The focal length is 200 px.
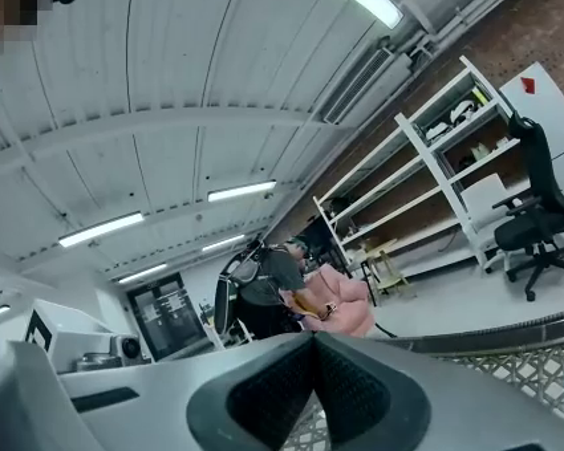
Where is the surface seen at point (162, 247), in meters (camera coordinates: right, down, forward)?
(-2.880, 0.503, 4.566)

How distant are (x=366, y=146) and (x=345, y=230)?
153.6cm

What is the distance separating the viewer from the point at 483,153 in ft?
4.448

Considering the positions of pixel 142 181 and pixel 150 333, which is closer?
pixel 142 181

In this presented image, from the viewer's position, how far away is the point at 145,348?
4229 millimetres

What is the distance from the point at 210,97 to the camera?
74.40 inches

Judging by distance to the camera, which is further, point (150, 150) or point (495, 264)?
point (150, 150)

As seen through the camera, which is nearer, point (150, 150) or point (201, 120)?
point (201, 120)

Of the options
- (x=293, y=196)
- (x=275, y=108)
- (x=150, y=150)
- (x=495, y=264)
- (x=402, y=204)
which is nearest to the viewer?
(x=495, y=264)

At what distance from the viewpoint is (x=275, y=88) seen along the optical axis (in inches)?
82.56

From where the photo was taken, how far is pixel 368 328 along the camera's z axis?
145.5cm

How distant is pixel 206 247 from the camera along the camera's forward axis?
16.148ft

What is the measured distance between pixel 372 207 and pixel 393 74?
6.871ft

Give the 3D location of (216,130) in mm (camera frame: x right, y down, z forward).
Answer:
(-825, -1167, 2357)

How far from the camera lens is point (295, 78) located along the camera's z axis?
6.748 ft

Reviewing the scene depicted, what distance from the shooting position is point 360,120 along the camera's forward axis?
2.801 metres

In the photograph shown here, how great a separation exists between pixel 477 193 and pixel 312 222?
3.142 meters

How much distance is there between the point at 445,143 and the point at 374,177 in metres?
1.397

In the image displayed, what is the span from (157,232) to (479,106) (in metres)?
5.429

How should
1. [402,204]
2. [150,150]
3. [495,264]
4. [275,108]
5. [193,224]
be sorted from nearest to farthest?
[495,264] → [150,150] → [275,108] → [402,204] → [193,224]

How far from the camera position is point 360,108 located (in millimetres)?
2511

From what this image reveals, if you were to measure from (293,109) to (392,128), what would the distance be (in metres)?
1.506

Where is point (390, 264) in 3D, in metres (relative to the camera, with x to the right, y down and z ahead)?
(1.334, 0.486, 2.215)
